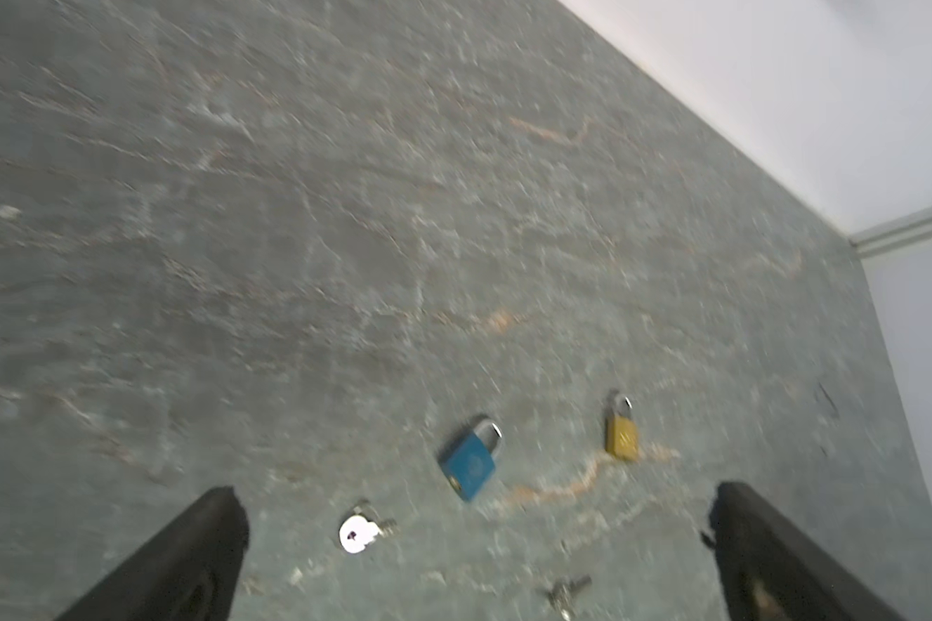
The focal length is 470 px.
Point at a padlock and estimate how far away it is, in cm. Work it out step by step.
Location: (466, 468)
Endpoints: (451, 486), (499, 428)
Size in the image = sqrt((499 - 451)**2 + (486 - 428)**2) = 75 px
Physical size ~ 4.6 cm
Depth = focal length * physical size / size in the image = 470 * 4.6 / 75 = 28.8 cm
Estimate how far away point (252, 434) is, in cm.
22.1
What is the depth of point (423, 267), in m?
0.304
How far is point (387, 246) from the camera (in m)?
0.295
